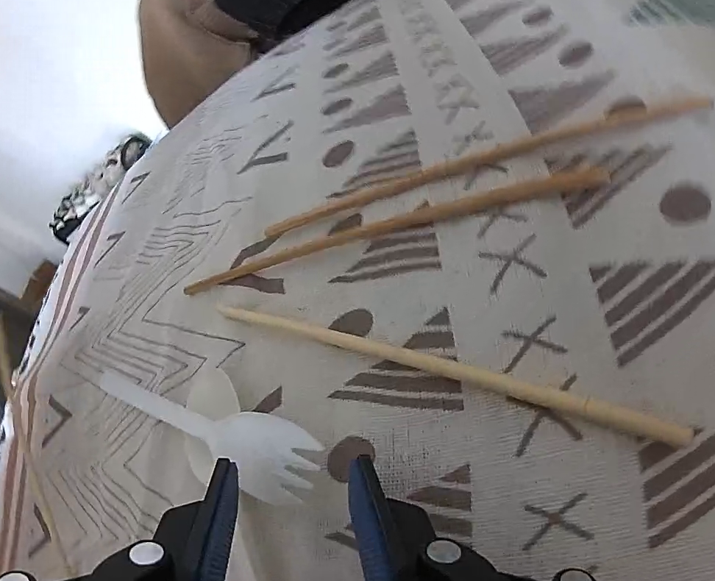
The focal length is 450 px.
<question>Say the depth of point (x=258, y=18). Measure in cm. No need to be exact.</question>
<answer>40 centimetres</answer>
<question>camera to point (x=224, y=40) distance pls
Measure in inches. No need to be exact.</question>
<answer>17 inches</answer>
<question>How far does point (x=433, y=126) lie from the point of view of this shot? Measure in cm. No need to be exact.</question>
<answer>19 centimetres</answer>
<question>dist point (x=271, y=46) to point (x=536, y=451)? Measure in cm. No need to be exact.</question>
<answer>45 centimetres</answer>
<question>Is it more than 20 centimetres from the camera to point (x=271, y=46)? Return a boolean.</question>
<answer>true</answer>
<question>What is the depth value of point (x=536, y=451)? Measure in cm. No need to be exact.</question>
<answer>10 centimetres</answer>
